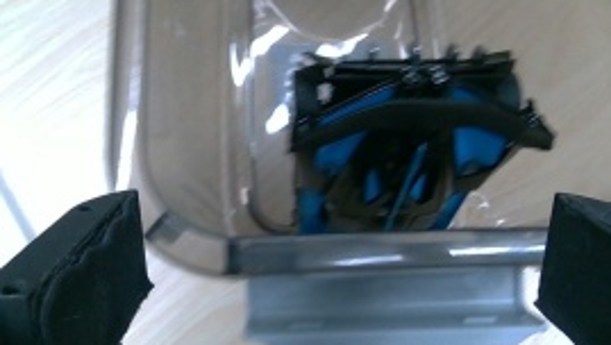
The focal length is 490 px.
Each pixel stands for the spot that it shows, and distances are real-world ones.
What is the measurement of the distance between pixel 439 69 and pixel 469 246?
49mm

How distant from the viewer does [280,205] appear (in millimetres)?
267

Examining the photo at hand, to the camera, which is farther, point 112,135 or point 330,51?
point 330,51

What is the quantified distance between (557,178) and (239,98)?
186mm

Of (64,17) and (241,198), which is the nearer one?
(241,198)

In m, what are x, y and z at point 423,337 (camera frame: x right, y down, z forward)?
(0.035, 0.049, 0.145)

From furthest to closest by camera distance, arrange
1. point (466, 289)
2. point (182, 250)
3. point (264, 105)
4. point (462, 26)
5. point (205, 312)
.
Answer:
point (462, 26) > point (264, 105) > point (205, 312) > point (466, 289) > point (182, 250)

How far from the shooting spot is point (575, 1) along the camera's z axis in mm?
314

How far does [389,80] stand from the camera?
131 millimetres

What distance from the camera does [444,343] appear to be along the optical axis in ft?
0.476

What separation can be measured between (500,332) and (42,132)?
0.840 ft

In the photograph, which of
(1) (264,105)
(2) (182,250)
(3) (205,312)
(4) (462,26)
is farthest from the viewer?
(4) (462,26)

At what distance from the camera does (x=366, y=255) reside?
134 mm

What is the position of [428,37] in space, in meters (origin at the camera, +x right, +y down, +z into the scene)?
(0.074, -0.081, 0.301)

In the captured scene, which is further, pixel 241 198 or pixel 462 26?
pixel 462 26

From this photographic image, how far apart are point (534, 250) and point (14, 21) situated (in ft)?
1.021

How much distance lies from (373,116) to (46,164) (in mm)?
215

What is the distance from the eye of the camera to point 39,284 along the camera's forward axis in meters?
0.064

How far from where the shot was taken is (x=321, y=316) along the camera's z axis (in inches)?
5.91

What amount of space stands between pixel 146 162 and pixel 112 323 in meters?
0.067

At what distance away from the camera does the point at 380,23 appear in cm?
30.3

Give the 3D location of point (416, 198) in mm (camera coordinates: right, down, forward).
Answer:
(35, 8, 156)

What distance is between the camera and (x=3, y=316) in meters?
0.062
